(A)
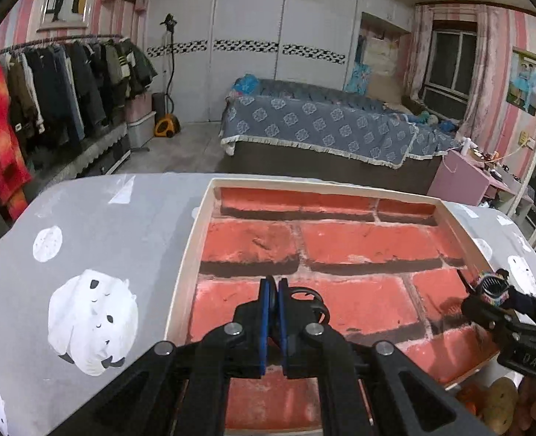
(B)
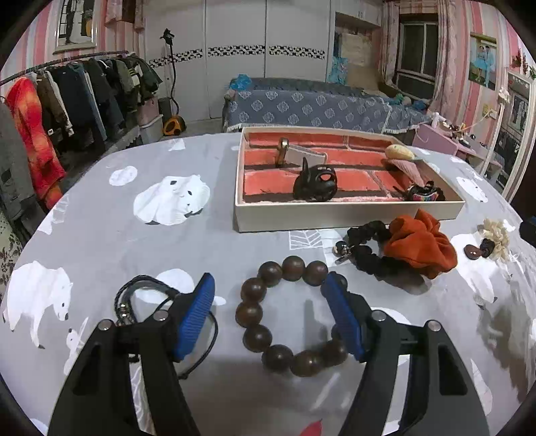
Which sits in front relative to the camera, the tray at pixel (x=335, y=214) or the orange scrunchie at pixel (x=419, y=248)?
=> The orange scrunchie
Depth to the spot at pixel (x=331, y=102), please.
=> About 127.9 cm
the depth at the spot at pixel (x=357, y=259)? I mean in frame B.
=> About 17.0 cm
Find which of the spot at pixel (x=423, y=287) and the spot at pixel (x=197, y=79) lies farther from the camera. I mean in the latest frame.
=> The spot at pixel (x=197, y=79)
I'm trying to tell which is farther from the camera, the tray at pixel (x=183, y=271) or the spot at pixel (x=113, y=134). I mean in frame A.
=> The spot at pixel (x=113, y=134)
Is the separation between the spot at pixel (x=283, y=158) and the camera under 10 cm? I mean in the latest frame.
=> No
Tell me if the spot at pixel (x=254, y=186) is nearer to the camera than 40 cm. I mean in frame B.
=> Yes
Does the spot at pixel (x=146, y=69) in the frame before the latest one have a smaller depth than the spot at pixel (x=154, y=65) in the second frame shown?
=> Yes
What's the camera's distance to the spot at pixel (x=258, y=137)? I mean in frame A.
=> About 127.6 cm
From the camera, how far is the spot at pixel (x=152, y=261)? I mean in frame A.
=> About 19.1 cm
